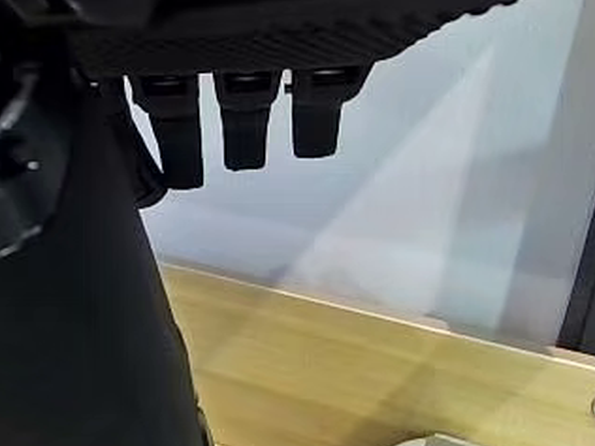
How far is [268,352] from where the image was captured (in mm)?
285

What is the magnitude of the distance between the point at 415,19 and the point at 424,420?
24.1cm

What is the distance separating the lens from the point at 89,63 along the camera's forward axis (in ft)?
0.221

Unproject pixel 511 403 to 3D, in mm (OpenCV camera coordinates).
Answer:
(90, 77, 272)

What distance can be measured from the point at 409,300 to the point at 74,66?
25.8 cm

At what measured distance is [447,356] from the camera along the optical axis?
0.897 ft

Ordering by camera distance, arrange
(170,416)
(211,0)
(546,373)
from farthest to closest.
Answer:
(546,373), (170,416), (211,0)

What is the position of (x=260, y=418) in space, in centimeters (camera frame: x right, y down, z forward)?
(-1.9, 9.8, 29.1)

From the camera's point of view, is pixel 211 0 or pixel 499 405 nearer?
pixel 211 0

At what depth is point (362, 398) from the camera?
281 millimetres

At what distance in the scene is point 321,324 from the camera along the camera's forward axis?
0.280 m

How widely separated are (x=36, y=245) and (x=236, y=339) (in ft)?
0.778

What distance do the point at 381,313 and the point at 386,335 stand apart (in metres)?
0.011

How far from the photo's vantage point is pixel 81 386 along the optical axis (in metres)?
0.065

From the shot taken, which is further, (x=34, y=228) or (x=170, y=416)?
(x=170, y=416)

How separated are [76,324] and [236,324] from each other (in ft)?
0.746

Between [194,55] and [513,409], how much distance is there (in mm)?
247

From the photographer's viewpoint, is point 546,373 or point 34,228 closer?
point 34,228

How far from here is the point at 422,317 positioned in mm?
288

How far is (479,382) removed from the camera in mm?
272

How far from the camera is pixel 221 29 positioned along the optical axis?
6.0cm

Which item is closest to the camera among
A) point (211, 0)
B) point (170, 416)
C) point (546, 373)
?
point (211, 0)

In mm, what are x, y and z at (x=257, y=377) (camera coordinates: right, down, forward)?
(-21, 76, 288)
